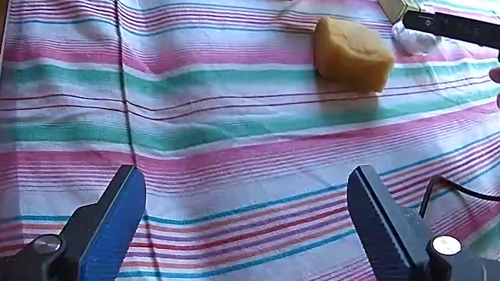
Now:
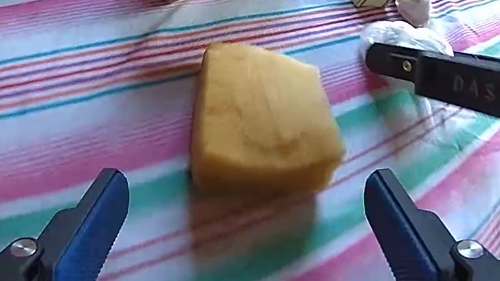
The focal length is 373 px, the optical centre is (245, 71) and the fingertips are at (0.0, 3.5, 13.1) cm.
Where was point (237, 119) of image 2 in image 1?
[345, 39]
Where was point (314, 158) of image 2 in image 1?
[382, 59]
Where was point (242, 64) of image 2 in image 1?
[343, 23]
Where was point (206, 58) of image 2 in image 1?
[325, 18]
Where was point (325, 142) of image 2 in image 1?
[386, 55]
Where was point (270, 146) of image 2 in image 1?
[362, 51]
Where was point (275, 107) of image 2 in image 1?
[361, 40]
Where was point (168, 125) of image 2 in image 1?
[301, 50]
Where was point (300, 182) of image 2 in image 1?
[374, 76]
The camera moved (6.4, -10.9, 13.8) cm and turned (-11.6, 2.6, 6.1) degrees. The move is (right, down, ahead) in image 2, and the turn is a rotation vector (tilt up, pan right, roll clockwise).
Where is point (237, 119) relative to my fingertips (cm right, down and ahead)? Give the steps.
Same point in image 1: (345, 39)
Lens distortion: small
Without the rotation = (345, 39) rotated by (11.6, -2.6, -6.1) degrees = (323, -49)
Shift in y = -49 - 119 = -168 px
Pixels from centre = -49 - 71 = -120 px
Depth = (focal length · move down - pixels from centre · move ahead) / shift = (373 · (-10.9) - (-120) · 13.8) / (-168) = (-4065.7 - (-1656)) / (-168) = -2409.7 / (-168) = 14.3 cm
Right of the camera = (x - centre x) · depth / focal length = (237 - 245) · 14.3 / 373 = -0.3 cm
Down from the camera = (y - centre y) · depth / focal length = (119 - 71) · 14.3 / 373 = 1.8 cm
From the fingertips = (right, down, depth) - fingertips = (-0.3, 1.8, 14.3) - (0.0, 3.5, 13.1) = (-0.3, -1.7, 1.2) cm
Would the fingertips close on that exact spot? no
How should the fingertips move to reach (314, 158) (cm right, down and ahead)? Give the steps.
Same point in image 1: (382, 59)
Lens distortion: small
Without the rotation = (382, 59) rotated by (11.6, -2.6, -6.1) degrees = (361, -31)
Shift in y = -31 - 158 = -189 px
Pixels from centre = -31 - 71 = -102 px
Depth = (focal length · move down - pixels from centre · move ahead) / shift = (373 · (-10.9) - (-102) · 13.8) / (-189) = (-4065.7 - (-1407.6)) / (-189) = -2658.1 / (-189) = 14.1 cm
Right of the camera = (x - centre x) · depth / focal length = (314 - 245) · 14.1 / 373 = 2.6 cm
Down from the camera = (y - centre y) · depth / focal length = (158 - 71) · 14.1 / 373 = 3.3 cm
From the fingertips = (right, down, depth) - fingertips = (2.6, 3.3, 14.1) - (0.0, 3.5, 13.1) = (2.6, -0.2, 1.0) cm
Would the fingertips close on that exact spot? maybe
